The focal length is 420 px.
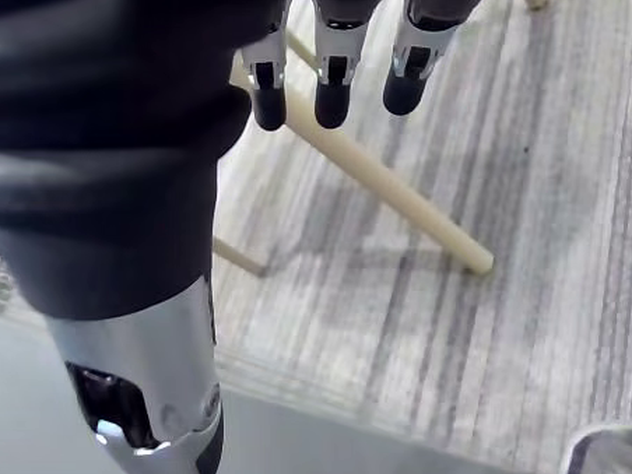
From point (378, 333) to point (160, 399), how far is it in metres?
0.591

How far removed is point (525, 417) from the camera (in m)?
0.492

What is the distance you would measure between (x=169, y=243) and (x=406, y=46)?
4.42 inches

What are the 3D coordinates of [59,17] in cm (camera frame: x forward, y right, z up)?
(4.1, -2.7, 2.3)

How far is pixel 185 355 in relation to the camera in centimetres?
7.1

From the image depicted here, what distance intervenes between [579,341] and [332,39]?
0.472m

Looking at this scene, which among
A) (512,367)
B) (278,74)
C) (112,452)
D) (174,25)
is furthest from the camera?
(512,367)

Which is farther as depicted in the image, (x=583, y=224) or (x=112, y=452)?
(x=583, y=224)

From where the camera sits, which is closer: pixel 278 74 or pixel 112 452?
pixel 112 452

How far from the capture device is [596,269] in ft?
1.648

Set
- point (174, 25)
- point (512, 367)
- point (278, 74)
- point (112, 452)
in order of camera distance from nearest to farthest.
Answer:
point (174, 25) < point (112, 452) < point (278, 74) < point (512, 367)

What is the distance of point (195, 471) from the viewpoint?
0.271ft

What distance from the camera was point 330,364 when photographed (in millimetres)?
666

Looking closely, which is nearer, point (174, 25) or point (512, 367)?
point (174, 25)

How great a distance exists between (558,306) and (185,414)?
1.752 ft

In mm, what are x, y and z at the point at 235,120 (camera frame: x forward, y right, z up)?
(65, -13, 18)

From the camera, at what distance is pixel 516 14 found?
2.284 feet

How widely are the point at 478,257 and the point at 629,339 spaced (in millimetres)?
172

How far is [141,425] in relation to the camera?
0.071 meters

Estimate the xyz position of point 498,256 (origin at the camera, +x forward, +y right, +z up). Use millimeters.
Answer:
(577, 239, -25)

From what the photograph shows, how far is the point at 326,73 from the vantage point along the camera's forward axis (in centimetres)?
17.0

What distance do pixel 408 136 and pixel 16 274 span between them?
747mm

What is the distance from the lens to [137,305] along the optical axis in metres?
0.062
